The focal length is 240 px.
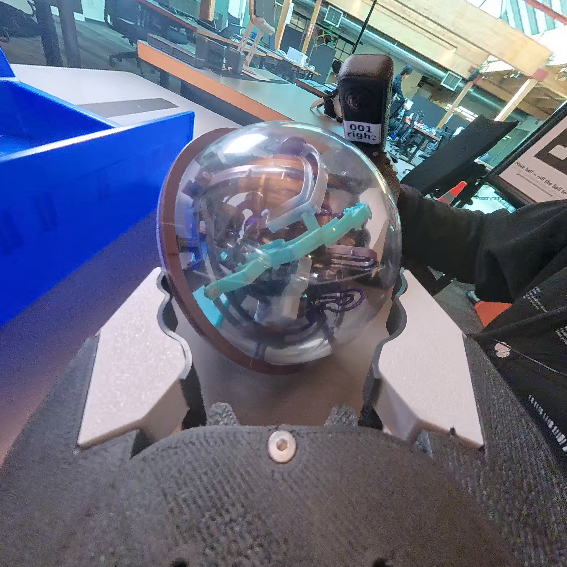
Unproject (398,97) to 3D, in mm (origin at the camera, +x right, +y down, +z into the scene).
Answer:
(2133, -3442, 4412)

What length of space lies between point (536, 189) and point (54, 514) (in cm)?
89.1

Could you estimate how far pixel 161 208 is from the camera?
11.0cm

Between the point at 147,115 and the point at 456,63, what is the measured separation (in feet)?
23.890

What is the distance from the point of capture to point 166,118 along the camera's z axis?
0.213 metres

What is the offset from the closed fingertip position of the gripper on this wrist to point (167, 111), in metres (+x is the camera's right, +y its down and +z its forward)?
(-0.254, -0.363, 0.368)

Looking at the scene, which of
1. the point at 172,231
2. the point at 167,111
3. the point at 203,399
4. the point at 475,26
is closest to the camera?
the point at 172,231

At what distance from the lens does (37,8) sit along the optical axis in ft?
4.744

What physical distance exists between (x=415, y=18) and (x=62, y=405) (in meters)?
7.589

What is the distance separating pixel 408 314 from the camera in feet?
0.302

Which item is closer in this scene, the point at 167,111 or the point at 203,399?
the point at 203,399

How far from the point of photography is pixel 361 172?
0.127 metres

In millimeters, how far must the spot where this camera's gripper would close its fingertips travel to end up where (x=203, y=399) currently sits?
109

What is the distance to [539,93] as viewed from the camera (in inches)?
193.46

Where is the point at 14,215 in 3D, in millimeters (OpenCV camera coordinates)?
(-138, -35, 122)

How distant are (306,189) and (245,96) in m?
0.667

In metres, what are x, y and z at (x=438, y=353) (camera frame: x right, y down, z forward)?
(0.050, 0.023, 0.076)

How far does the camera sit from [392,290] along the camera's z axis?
133mm

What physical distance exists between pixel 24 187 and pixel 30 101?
263 mm

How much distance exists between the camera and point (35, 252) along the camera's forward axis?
14.5 centimetres

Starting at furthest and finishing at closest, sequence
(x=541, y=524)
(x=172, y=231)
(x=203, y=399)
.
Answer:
(x=203, y=399)
(x=172, y=231)
(x=541, y=524)

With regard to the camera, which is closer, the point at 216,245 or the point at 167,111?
the point at 216,245

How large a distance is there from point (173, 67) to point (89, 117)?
1.632 ft

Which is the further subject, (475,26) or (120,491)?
(475,26)

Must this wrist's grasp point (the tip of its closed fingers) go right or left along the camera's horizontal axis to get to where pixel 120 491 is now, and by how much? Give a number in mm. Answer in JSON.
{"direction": "left", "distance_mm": 30}

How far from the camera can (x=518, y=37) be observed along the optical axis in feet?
14.731

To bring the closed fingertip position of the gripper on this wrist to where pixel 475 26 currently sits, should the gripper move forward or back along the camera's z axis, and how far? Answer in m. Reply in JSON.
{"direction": "forward", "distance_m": 4.400}
